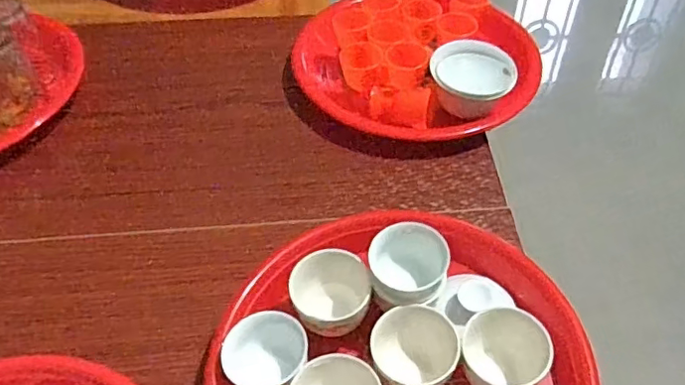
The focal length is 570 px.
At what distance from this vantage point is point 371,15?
585 mm

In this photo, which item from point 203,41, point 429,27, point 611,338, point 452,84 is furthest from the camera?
point 611,338

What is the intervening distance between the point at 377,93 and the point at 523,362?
0.284m

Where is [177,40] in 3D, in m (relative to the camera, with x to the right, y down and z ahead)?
(-0.219, -0.204, 0.784)

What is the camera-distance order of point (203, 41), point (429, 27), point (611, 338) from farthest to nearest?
point (611, 338) → point (203, 41) → point (429, 27)

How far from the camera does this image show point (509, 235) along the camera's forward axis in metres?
0.477

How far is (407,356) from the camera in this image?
15.50 inches

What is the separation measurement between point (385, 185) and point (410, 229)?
111mm

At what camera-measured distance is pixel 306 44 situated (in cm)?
60.7

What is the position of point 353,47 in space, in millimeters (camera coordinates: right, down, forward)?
(13, -143, 564)

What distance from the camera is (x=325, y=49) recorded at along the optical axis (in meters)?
0.594

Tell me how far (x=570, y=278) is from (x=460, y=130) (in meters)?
0.588

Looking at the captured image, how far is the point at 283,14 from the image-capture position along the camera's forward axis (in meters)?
0.803

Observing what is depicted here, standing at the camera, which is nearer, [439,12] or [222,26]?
[439,12]

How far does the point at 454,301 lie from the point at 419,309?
4.2 cm

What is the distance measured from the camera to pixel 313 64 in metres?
0.595

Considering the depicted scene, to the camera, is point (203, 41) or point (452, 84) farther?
point (203, 41)

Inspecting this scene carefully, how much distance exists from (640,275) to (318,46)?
638 millimetres

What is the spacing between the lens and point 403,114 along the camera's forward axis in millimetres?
545

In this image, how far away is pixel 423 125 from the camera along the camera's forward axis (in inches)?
21.31

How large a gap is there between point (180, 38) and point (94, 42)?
0.341ft

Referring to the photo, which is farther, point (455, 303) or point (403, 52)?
point (403, 52)

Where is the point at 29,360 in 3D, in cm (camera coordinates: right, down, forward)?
(-21.0, 11.4, 39.8)
